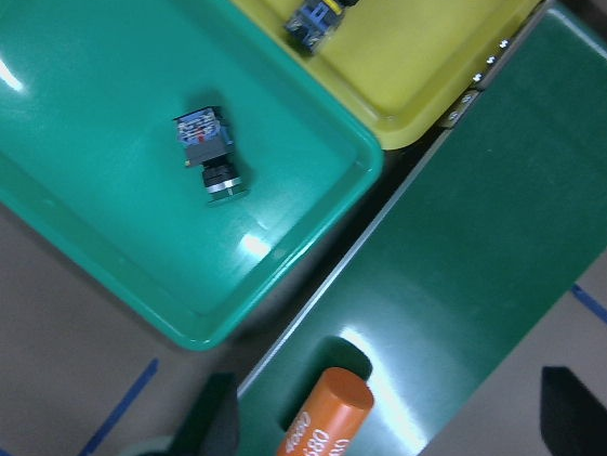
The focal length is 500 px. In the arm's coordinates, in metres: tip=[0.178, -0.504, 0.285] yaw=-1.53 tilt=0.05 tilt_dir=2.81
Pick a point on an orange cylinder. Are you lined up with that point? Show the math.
Orange cylinder: pixel (326, 425)
Where the gripper would land: (370, 229)
Error right in the picture ≈ -0.037 m
Error up in the picture ≈ -0.148 m
Picture right, in the arm's axes = (cos(yaw), sin(yaw)) = (cos(-1.53), sin(-1.53)) = (0.041, -0.999)
Picture up, in the arm's axes = (-sin(yaw), cos(yaw)) = (0.999, 0.041)
Move = error right × picture right + error up × picture up = -0.037 × (0.041, -0.999) + (-0.148) × (0.999, 0.041) = (-0.149, 0.031) m
Target = tip + move = (0.178, -0.504) + (-0.149, 0.031) = (0.029, -0.473) m
Distance to move = √((-0.149)² + 0.031²) = 0.152 m
Lined up (within 0.02 m)? 0.152 ≥ 0.02, so no
